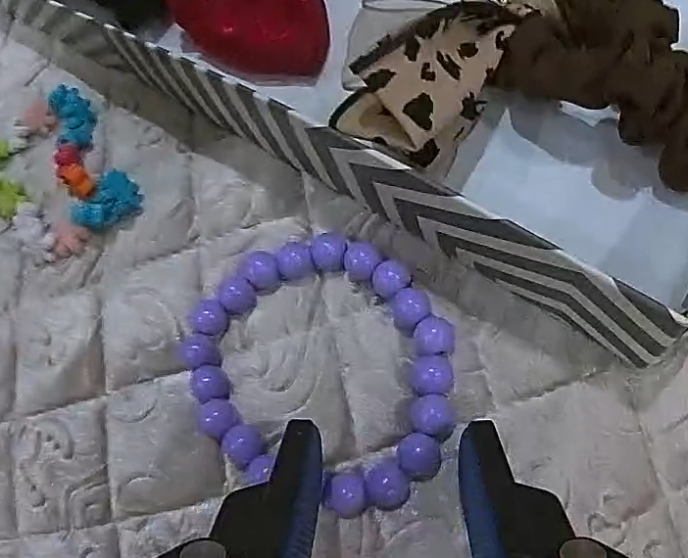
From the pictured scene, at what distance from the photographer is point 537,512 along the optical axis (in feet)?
0.285

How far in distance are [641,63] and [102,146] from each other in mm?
168

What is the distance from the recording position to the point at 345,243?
15.3cm

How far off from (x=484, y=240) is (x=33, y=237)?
137 mm

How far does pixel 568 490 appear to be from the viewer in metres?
0.124

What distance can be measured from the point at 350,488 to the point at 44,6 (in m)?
0.194

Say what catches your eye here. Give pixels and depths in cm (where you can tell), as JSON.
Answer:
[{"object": "purple round-bead bracelet", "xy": [321, 367]}, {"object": "brown scrunchie", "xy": [650, 83], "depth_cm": 13.2}]

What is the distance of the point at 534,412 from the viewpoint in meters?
0.132

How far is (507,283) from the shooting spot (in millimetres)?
139

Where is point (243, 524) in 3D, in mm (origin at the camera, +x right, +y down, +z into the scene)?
(-16, 38, 88)

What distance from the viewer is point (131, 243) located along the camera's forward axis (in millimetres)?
173

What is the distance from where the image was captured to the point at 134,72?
0.614 feet

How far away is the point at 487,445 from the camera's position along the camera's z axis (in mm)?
106

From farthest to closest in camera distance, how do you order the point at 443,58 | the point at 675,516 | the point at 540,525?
1. the point at 443,58
2. the point at 675,516
3. the point at 540,525

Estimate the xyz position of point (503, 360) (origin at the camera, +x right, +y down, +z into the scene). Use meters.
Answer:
(0.038, 0.019, 0.139)

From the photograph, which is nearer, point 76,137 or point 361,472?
point 361,472

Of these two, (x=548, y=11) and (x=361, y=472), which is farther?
(x=548, y=11)

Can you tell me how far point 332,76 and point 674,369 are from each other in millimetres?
130
